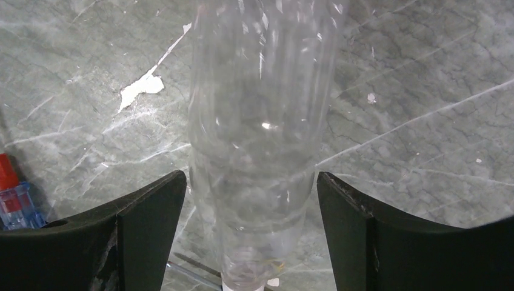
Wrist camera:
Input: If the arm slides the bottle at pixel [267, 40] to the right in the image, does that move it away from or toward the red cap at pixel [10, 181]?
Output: away from
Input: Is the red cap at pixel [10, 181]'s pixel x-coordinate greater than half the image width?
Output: no
